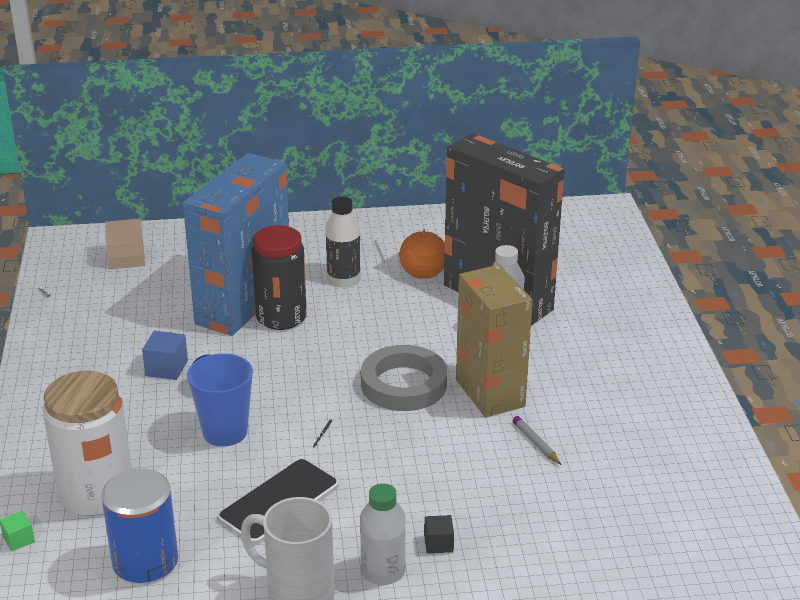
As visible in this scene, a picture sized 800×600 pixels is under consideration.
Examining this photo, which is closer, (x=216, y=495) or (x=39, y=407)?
(x=216, y=495)

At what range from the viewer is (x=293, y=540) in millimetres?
1534

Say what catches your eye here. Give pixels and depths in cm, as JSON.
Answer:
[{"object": "marker", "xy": [535, 439], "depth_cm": 173.9}, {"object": "phone", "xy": [275, 490], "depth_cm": 166.1}]

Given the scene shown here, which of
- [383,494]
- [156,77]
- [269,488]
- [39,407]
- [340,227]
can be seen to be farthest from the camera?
[156,77]

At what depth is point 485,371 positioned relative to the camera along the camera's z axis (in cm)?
175.4

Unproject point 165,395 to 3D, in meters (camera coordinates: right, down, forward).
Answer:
(-0.307, 0.125, 1.828)

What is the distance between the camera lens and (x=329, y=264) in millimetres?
2033

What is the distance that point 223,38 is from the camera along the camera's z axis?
14.291 ft

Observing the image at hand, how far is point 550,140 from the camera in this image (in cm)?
228.7

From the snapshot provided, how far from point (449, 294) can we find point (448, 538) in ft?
1.75

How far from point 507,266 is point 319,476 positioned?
39.8 centimetres

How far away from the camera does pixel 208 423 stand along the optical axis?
5.641ft

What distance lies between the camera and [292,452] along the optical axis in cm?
173.2

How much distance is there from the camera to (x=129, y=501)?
58.82 inches

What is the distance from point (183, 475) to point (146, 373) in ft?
0.70

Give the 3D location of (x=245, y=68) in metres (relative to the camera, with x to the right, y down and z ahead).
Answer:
(-0.239, -0.357, 2.154)

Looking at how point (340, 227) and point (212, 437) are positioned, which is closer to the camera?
point (212, 437)

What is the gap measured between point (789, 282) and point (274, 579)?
6.642ft
